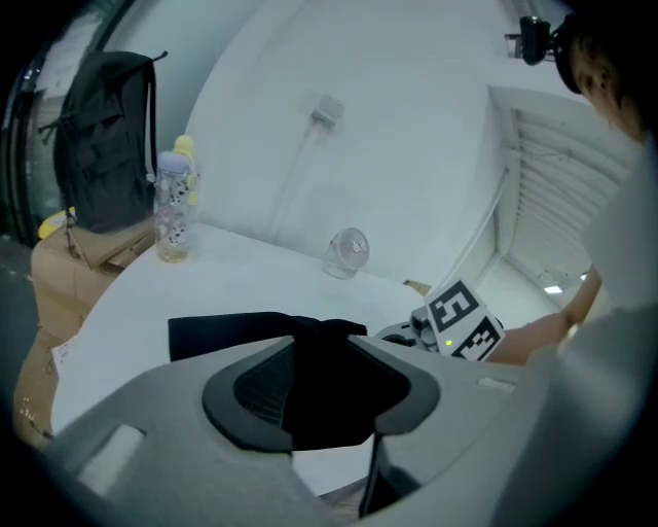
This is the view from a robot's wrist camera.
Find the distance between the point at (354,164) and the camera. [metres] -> ~0.532 metres
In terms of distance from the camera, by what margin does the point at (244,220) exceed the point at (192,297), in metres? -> ~0.276 metres
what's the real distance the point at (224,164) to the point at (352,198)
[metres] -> ~0.476 metres
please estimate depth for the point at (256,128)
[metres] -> ~0.357 metres
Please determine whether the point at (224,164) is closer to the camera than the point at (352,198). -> Yes
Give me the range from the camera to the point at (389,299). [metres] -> ~0.606 metres
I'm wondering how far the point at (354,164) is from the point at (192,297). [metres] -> ~0.636 metres
